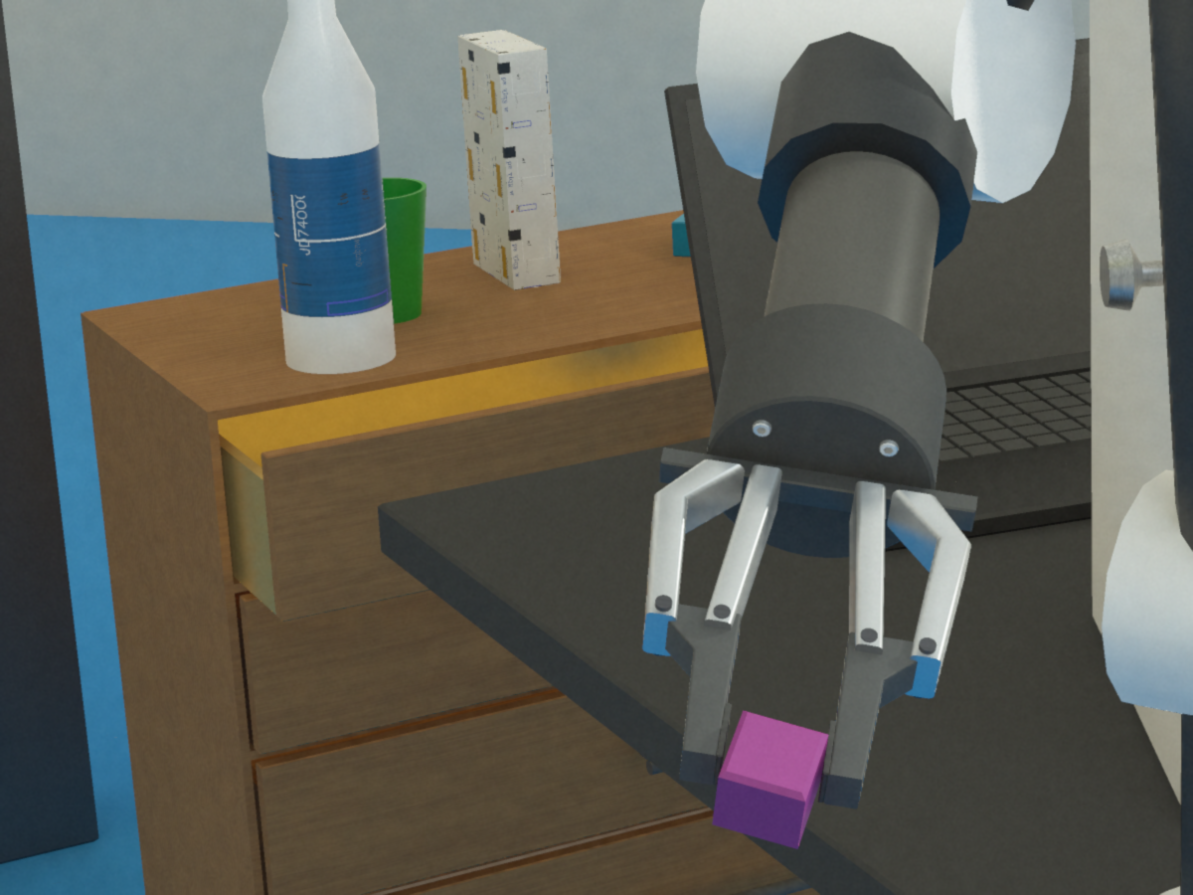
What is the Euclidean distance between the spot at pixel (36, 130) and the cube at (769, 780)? ~4.62 metres
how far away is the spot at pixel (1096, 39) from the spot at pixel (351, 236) Somewhere around 0.81 metres.
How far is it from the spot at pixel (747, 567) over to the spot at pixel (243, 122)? Around 4.37 metres.
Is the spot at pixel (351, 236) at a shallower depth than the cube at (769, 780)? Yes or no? No.
